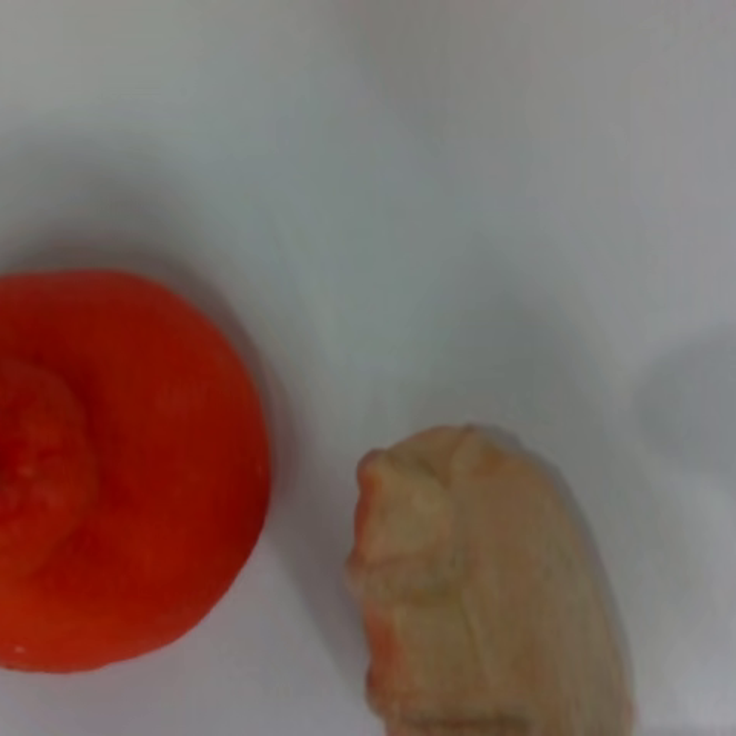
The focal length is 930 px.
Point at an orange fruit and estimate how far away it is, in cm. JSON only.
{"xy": [60, 445], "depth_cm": 14.8}
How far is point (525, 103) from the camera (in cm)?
19.4
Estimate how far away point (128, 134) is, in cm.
20.0
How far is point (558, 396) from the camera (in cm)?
19.0
